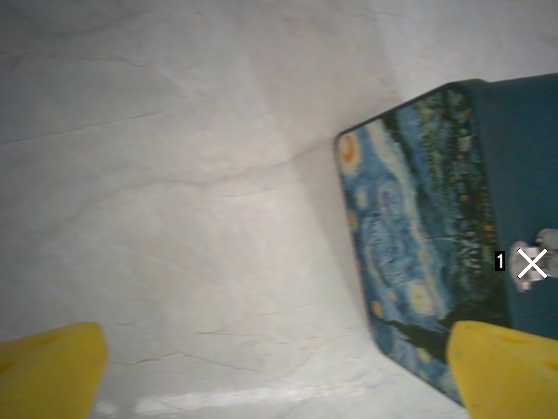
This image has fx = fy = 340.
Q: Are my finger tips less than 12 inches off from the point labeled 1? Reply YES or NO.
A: YES
